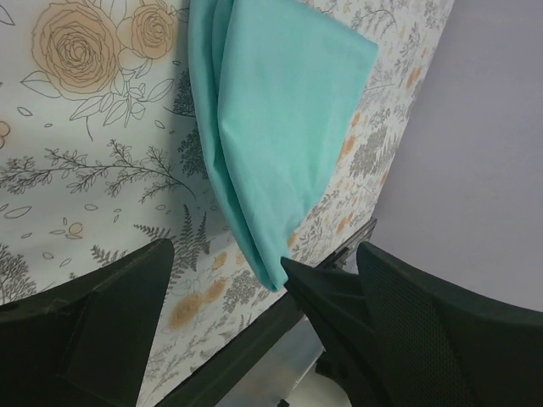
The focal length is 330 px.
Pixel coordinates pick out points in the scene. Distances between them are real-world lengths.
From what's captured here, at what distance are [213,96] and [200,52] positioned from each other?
2.5cm

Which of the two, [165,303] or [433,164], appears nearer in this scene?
[165,303]

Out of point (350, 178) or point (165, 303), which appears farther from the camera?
point (350, 178)

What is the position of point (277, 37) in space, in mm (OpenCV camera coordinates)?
(8, -114, 224)

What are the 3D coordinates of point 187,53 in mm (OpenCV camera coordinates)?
(-45, -90, 194)

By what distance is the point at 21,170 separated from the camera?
5.90 inches

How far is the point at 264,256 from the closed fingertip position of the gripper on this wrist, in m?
0.068

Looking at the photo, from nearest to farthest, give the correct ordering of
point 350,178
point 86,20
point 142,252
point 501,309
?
point 501,309 < point 142,252 < point 86,20 < point 350,178

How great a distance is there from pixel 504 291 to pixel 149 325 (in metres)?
0.893

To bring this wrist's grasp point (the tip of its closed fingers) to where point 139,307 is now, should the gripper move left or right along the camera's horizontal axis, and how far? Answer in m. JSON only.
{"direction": "left", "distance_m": 0.041}

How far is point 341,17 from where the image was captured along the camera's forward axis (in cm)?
32.1

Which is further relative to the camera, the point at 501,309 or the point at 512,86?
the point at 512,86

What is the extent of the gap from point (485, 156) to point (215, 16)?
2.390 feet

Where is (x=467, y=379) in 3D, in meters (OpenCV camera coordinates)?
(0.041, 0.035, 0.067)

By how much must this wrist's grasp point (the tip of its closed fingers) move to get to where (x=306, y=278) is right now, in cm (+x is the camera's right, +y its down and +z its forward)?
(3.0, 3.1, 7.6)

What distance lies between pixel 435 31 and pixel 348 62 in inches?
16.42

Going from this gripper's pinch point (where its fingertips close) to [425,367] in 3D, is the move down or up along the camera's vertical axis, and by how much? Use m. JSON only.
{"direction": "down", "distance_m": 0.023}

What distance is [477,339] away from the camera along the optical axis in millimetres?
63

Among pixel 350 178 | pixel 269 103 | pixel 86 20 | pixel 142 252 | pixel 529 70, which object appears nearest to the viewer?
pixel 142 252

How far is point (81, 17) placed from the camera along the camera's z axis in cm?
14.3

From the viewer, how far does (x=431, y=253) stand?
2.771ft

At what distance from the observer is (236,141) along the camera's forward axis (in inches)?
8.61

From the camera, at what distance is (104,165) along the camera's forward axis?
0.599 ft

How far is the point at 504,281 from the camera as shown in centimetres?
76.0

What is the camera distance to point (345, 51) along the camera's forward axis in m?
0.316

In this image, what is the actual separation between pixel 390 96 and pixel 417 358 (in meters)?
0.544

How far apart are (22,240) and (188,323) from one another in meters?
0.199
